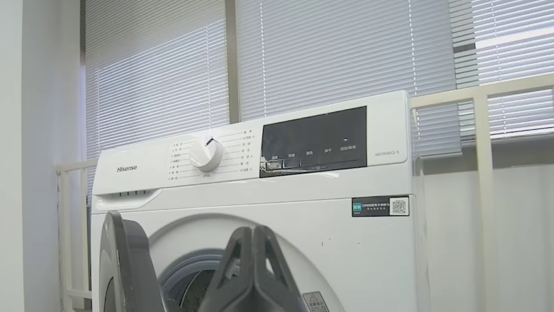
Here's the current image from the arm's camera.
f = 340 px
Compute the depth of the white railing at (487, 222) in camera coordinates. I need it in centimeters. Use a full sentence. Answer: The z-distance from the camera to the white railing at (487, 222) is 105.3 cm.
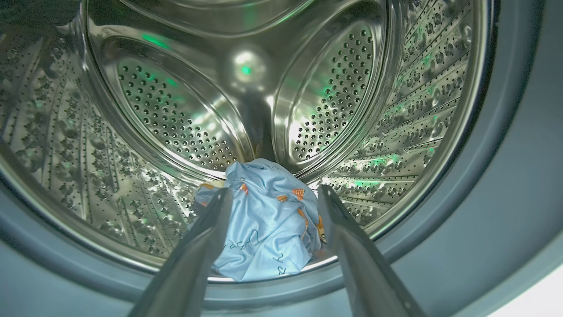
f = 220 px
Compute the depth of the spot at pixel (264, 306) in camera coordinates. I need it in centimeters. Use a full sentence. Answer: The z-distance from the camera to the spot at pixel (264, 306) is 18.9 cm.
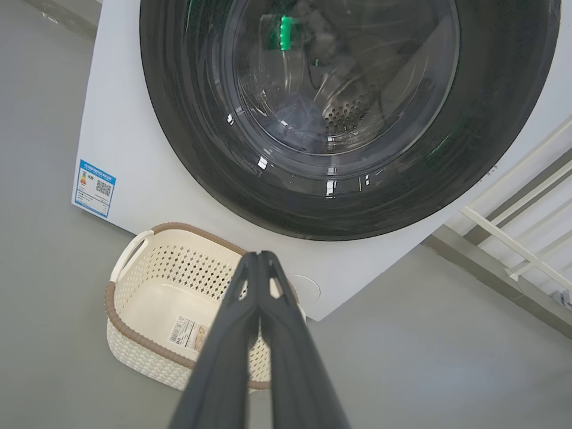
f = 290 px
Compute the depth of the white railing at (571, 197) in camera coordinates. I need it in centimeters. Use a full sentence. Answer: The z-distance from the camera to the white railing at (571, 197) is 140.2 cm.
